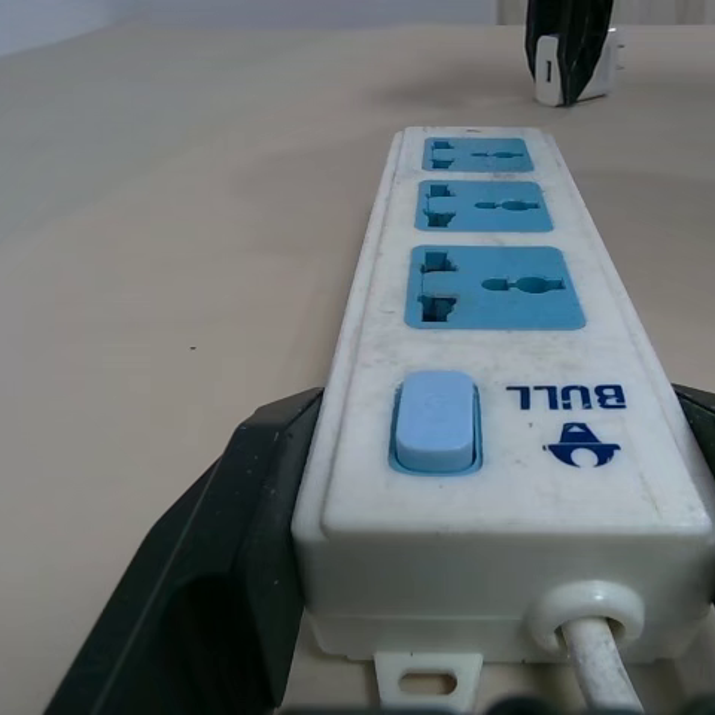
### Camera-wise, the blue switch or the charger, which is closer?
blue switch

